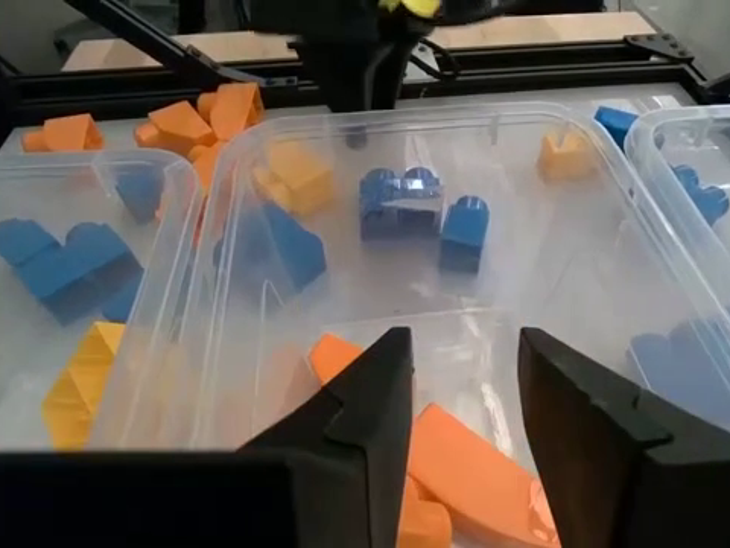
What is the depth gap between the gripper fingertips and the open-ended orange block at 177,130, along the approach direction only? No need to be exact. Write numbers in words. Thirty-seven centimetres.
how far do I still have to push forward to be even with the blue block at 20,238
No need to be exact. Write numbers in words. Nineteen centimetres.
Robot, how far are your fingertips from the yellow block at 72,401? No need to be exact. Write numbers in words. Twenty-six centimetres.
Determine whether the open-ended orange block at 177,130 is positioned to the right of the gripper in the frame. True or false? False.
